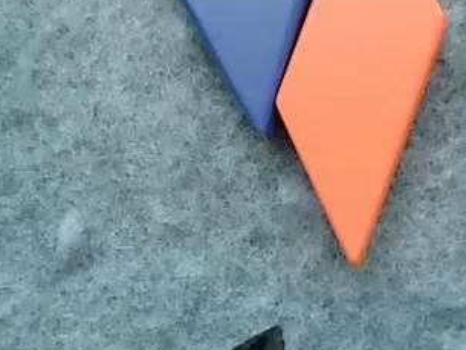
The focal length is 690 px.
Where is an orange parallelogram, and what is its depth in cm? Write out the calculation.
Pixel: (367, 45)
Opposite edges: (296, 47), (422, 93)
Apparent span = √((422 − 296)² + (93 − 47)²) = 134 px
Actual span ≈ 2.5 cm
Depth = focal length × actual span ÷ apparent span = 690 × 2.5 ÷ 134 = 12.9 cm
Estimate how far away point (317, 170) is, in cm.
12.4
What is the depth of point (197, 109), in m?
0.139
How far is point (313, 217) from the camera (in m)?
0.133
